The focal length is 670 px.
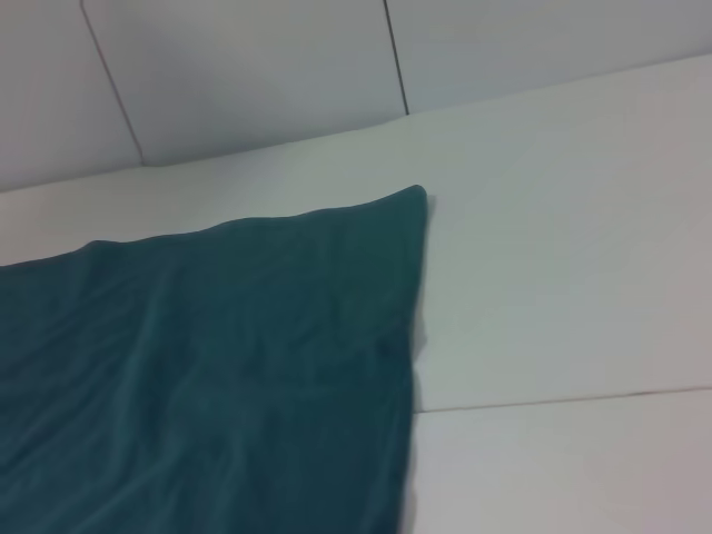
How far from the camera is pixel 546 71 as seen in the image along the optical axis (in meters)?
0.837

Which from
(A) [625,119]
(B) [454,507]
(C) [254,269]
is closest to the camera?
(B) [454,507]

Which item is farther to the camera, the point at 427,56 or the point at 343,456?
the point at 427,56

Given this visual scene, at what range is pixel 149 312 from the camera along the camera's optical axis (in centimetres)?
55.9

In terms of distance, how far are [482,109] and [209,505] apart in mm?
631

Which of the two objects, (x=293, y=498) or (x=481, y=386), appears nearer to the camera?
(x=293, y=498)

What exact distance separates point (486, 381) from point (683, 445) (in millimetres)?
106

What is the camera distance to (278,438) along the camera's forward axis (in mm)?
380

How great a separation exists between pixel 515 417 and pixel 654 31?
2.068 ft

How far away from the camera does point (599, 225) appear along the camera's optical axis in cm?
51.4

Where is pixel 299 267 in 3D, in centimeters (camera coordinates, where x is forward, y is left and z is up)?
(56.9, 5.3, 0.1)

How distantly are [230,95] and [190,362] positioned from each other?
530mm

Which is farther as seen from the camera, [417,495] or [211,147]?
[211,147]

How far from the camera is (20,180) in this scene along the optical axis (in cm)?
104.5

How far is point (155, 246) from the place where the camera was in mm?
685

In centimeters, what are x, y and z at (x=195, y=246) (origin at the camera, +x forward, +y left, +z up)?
(66.1, 16.3, 2.2)

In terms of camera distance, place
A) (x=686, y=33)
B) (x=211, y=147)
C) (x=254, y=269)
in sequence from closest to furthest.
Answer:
(x=254, y=269)
(x=686, y=33)
(x=211, y=147)

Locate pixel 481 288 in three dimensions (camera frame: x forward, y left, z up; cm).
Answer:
(47.3, -8.3, -1.4)

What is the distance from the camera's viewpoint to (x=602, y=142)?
0.658 metres

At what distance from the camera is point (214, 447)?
0.387m

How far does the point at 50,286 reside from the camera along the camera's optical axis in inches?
26.03

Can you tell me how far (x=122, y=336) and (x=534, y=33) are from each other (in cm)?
59.0

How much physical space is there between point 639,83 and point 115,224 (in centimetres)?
63.0
